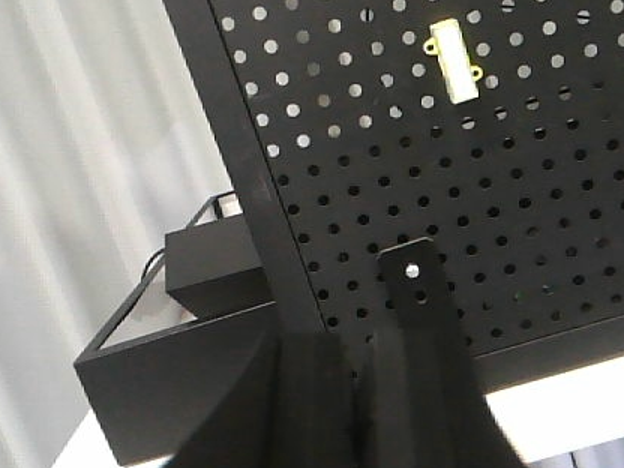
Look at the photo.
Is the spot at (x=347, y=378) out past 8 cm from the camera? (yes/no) yes
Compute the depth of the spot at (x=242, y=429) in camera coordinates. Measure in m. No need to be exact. 0.09 m from the camera.
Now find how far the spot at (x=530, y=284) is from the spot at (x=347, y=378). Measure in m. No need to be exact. About 0.30 m.
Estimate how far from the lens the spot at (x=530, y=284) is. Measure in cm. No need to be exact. Its depth is about 38 cm.
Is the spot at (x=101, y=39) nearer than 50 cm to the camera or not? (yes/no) no
